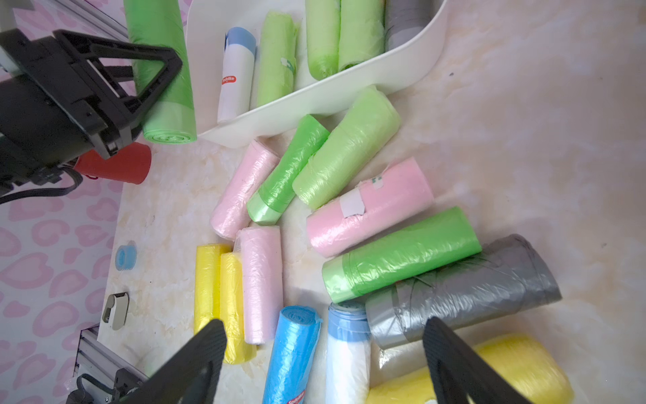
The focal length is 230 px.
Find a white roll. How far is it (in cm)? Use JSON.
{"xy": [239, 61], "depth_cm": 35.2}
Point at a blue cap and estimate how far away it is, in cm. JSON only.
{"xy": [126, 251], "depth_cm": 49.3}
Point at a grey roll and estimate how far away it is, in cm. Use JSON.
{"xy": [501, 282], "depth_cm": 17.3}
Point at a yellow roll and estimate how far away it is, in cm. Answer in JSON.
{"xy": [241, 352], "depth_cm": 28.8}
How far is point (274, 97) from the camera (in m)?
0.304
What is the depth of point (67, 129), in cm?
16.0
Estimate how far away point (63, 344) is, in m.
0.548
